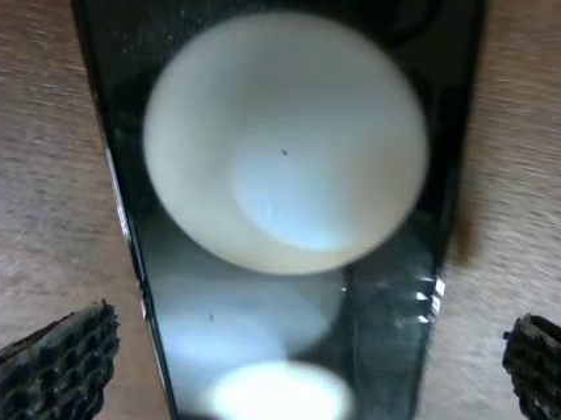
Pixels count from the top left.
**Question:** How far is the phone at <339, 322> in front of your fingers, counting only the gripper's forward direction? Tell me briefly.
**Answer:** Around 0.010m forward.

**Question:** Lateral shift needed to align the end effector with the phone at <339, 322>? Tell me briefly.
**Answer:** Approximately 0.005m to the right.

